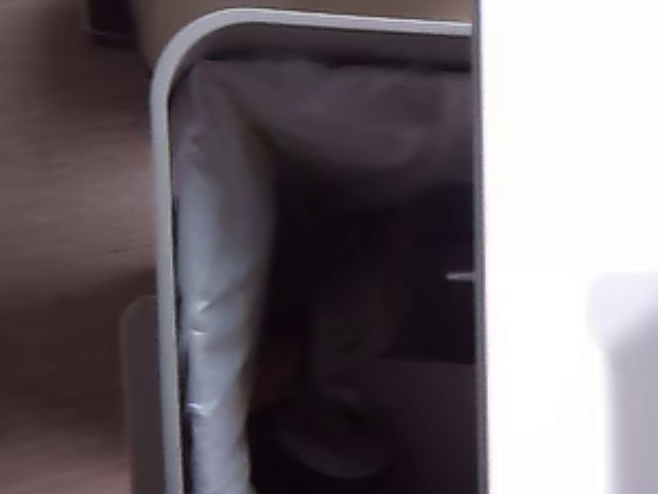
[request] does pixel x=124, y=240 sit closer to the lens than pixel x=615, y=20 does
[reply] Nope.
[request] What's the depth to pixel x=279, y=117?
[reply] Roughly 31 centimeters.
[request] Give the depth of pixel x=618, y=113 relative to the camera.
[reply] Roughly 17 centimeters.
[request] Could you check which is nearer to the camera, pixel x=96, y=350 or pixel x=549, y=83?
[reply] Pixel x=549, y=83.
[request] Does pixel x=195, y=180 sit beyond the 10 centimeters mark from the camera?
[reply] Yep.
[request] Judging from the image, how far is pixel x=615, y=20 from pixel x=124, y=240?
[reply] Roughly 81 centimeters.
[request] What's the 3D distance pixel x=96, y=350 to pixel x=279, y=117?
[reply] Roughly 67 centimeters.
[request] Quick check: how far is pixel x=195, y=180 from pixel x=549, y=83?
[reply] Roughly 13 centimeters.
